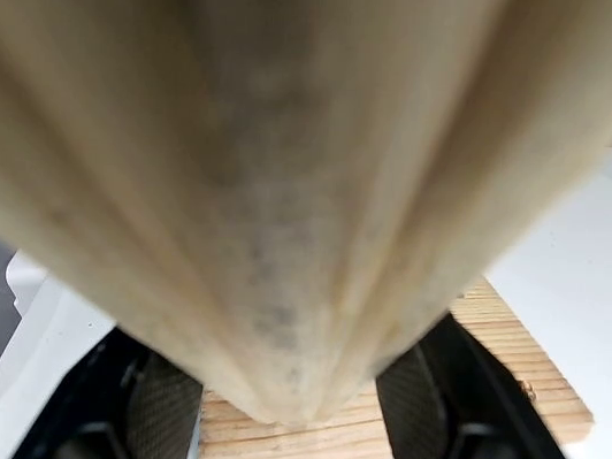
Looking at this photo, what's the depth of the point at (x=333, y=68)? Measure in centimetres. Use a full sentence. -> The distance from the camera to the point at (x=333, y=68) comes out to 4.1 cm.
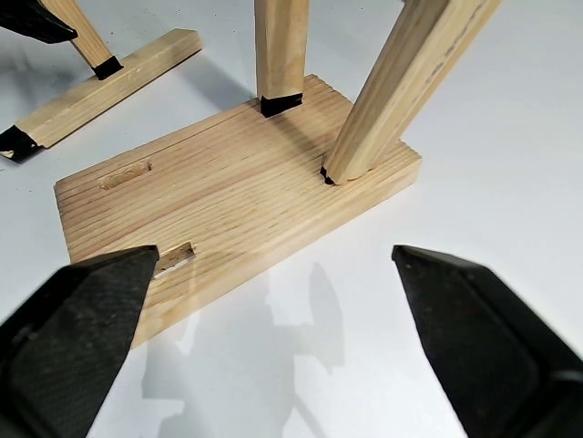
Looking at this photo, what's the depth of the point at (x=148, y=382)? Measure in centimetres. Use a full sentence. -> The distance from the camera to the point at (x=148, y=382) comes out to 15.3 cm.
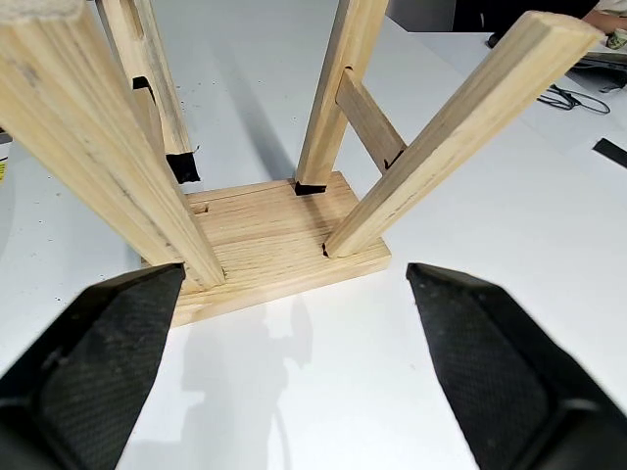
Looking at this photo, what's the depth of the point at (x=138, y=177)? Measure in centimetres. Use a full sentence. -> The distance from the camera to the point at (x=138, y=177) comes out to 10.7 cm.
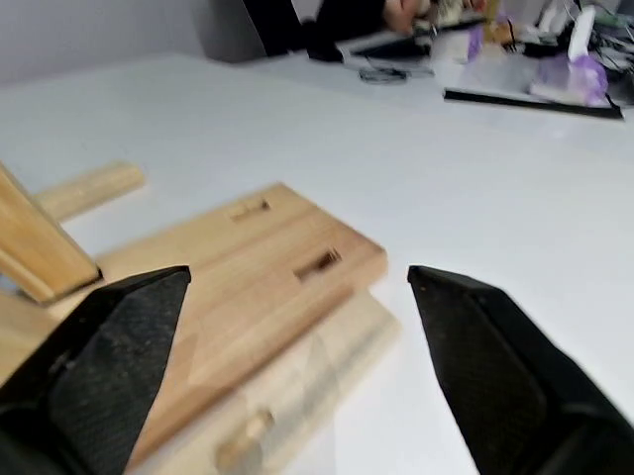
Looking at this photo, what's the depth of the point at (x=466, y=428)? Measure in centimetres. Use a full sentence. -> The distance from the camera to the point at (x=466, y=428) comes out to 6.9 cm.
